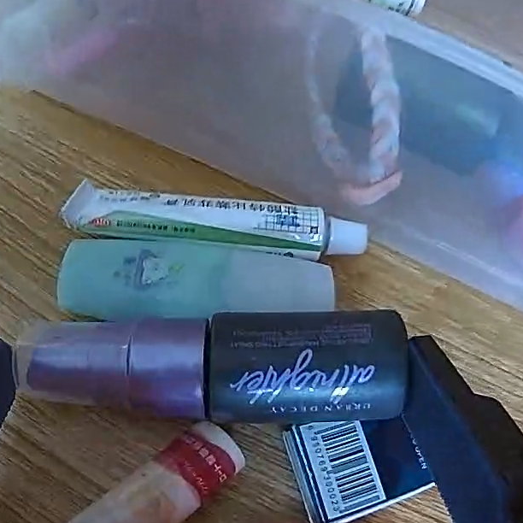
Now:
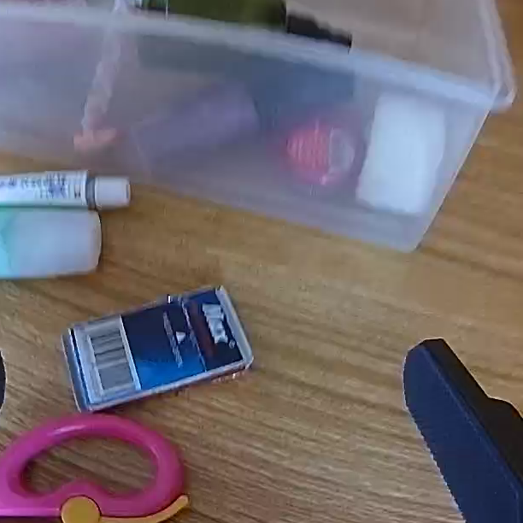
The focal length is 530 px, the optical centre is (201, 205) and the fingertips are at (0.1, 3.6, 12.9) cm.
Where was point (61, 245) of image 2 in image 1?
[293, 307]
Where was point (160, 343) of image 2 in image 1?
[404, 449]
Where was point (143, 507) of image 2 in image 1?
out of view
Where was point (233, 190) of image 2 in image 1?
[456, 256]
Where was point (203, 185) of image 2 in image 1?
[424, 243]
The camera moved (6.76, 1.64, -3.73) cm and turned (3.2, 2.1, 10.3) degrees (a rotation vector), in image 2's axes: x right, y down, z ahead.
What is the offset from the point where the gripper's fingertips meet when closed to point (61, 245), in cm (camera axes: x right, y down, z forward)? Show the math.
Same point in image 1: (293, 307)
Lens distortion: small
With the camera's turn undone = (293, 307) rotated by (-3.2, -2.1, -10.3) degrees = (294, 321)
Parallax in x = 294 - 61 = 233 px
Pixels from centre = 294 - 201 = 93 px
Depth = (focal length × move right - pixels from centre × move ahead) / parallax = (530 × 6.76 - 93 × (-3.73)) / 233 = (3582.8 - (-346.89)) / 233 = 3929.69 / 233 = 16.9 cm
Right of the camera = (x - centre x) × depth / focal length = (61 - 201) × 16.9 / 530 = -4.5 cm
Down from the camera = (y - centre y) × depth / focal length = (245 - 205) × 16.9 / 530 = 1.3 cm
From the fingertips = (right, down, depth) - fingertips = (-4.5, 1.3, 16.9) - (0.1, 3.6, 12.9) = (-4.6, -2.3, 4.0) cm
Would closing now pinch that exact spot? no
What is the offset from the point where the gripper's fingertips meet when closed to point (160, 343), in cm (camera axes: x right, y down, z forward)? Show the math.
Same point in image 1: (404, 449)
Lens distortion: too large to triangulate
Depth by eye ≈ 14.7 cm
Right of the camera ≈ -1.2 cm
Down from the camera ≈ 4.0 cm
From the fingertips = (right, down, depth) - fingertips = (-1.2, 4.0, 14.7) - (0.1, 3.6, 12.9) = (-1.3, 0.4, 1.8) cm
Would closing now pinch that exact spot? no
